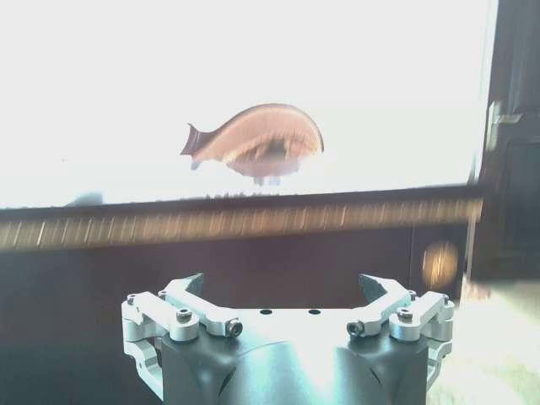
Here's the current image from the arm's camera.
In this image, the depth of pixel (x=504, y=180) is roughly 170 cm.
The distance between the camera and pixel (x=273, y=114) comes out to 163 cm.
Seen from the camera, pixel (x=127, y=16) lies at a depth of 153 cm.
The distance between the lens and pixel (x=505, y=186) is 170 cm.
